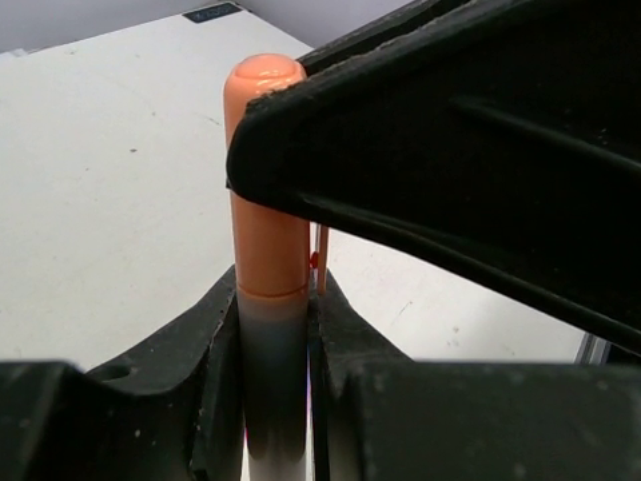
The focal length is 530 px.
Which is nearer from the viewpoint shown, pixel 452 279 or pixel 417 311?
pixel 417 311

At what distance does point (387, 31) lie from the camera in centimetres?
9.5

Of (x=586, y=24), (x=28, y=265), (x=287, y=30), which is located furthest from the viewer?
(x=287, y=30)

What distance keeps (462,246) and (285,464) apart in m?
0.070

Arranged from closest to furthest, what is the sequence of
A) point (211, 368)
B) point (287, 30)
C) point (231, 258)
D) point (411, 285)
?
point (211, 368) → point (231, 258) → point (411, 285) → point (287, 30)

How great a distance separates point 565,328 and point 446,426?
56.4 centimetres

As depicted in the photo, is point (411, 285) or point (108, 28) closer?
point (411, 285)

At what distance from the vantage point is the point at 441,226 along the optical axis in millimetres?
82

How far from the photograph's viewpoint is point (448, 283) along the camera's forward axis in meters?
0.536

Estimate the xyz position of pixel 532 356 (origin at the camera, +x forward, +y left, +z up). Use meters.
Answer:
(0.501, -0.198, -0.108)

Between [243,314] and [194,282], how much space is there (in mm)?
367

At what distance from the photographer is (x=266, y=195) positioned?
0.081m

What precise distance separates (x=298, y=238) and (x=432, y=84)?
3.6 centimetres

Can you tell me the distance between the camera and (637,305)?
83 millimetres

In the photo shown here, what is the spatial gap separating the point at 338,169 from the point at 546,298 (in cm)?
3.7

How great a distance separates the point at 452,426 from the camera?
3.3 cm

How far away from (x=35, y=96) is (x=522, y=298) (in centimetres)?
62.3

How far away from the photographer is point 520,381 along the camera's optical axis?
0.034 meters

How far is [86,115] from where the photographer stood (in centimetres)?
56.8

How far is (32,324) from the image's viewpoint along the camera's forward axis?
391 millimetres

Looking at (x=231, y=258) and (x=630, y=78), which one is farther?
(x=231, y=258)

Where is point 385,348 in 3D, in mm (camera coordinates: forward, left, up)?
(89, -11, -18)

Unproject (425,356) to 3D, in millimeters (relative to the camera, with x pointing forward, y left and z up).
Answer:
(469, -92, -101)
